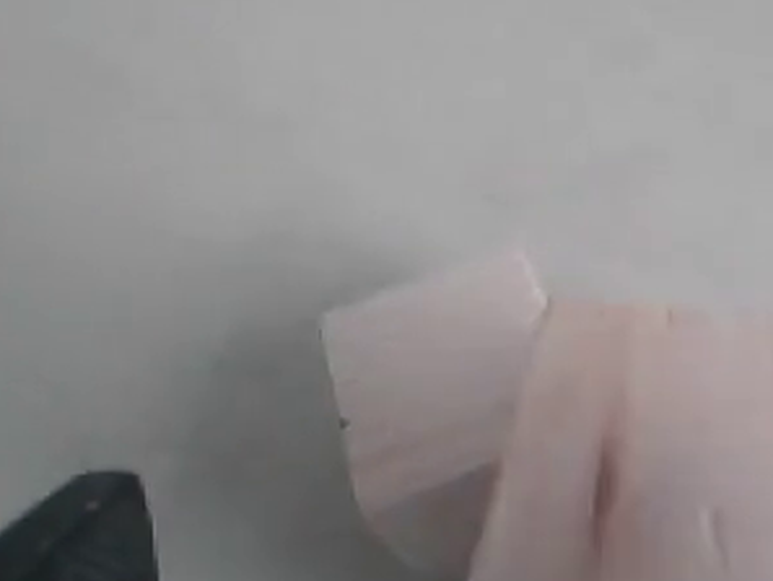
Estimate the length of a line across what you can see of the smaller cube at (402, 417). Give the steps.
Physical span: about 5.6 cm
Opposite edges: (370, 524), (447, 271)
Span in the image = sqrt((447 - 370)^2 + (524 - 271)^2) = 264 px
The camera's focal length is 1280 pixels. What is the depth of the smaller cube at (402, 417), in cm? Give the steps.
Depth = focal length * physical span / span in the image = 1280 * 5.6 / 264 = 27.2 cm
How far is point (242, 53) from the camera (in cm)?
39.9
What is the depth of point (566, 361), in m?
0.17
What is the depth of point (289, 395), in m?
0.33
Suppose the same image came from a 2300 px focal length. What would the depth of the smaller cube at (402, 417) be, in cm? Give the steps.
Depth = focal length * physical span / span in the image = 2300 * 5.6 / 264 = 48.8 cm
